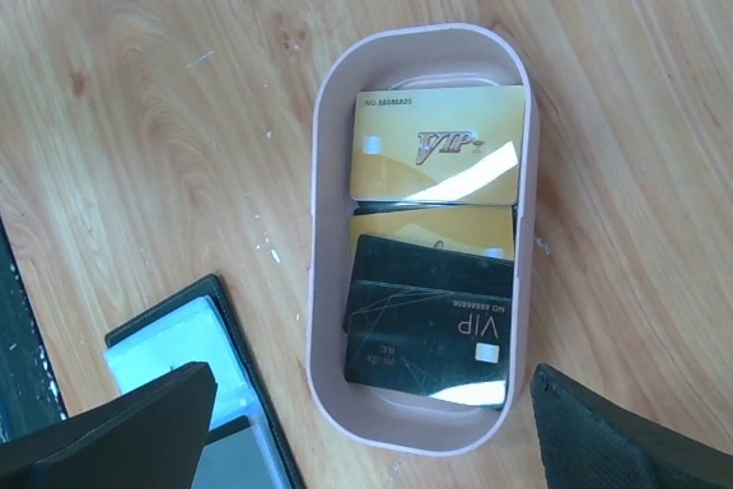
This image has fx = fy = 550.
From the tips of the fingers, how far forward along the approach axis is the black card seen at 428,334 in centimetres? Answer in a sentence.
Answer: It's 8.4 cm.
how much distance between gripper fingers and the card holder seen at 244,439
In centimetres, please. Tell me briefly.
Answer: About 20.1 cm straight-line.
Which side would I find the black card seen at 428,334 on relative to my fingers, left or right? Tell me briefly.
Answer: Easy: right.
